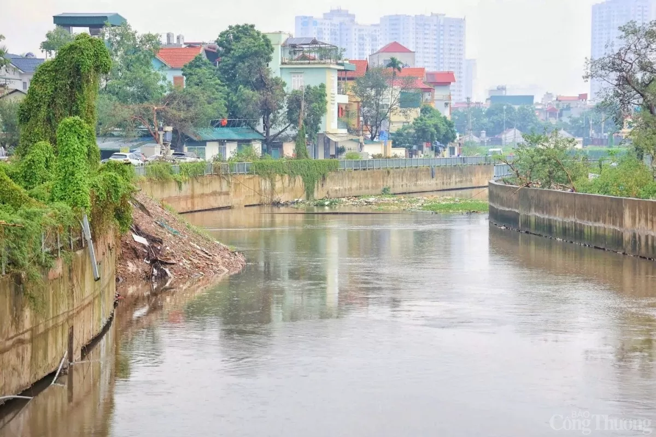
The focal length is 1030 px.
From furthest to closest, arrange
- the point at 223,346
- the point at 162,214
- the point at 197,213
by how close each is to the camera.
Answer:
1. the point at 197,213
2. the point at 162,214
3. the point at 223,346

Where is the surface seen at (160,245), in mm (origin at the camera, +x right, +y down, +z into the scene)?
(-5083, 821, 31297)

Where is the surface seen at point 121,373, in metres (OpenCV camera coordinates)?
(-3.94, 2.96, 19.62)

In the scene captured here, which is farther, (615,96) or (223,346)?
(615,96)

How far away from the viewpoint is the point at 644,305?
27.7m

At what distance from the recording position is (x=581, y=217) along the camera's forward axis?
42.8m

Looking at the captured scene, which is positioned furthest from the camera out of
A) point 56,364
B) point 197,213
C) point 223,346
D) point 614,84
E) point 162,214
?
point 197,213

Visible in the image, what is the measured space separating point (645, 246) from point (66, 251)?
910 inches

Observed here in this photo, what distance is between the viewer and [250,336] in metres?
23.0

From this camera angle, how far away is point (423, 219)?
5778 cm

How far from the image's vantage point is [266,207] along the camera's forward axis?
224 ft

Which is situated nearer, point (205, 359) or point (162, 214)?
point (205, 359)

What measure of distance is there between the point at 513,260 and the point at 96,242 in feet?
65.0

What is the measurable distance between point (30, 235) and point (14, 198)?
2.52 m

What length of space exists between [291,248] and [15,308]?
85.9 ft

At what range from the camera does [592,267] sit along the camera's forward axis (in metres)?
35.5

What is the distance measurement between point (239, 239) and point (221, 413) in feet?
94.3

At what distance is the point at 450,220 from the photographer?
57.4 meters

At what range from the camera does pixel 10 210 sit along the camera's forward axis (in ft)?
58.4

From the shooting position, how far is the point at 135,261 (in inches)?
1193

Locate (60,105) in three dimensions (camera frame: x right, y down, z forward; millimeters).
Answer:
(-8118, -3425, 31297)

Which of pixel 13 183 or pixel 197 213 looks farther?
pixel 197 213

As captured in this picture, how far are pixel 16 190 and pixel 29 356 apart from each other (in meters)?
3.65
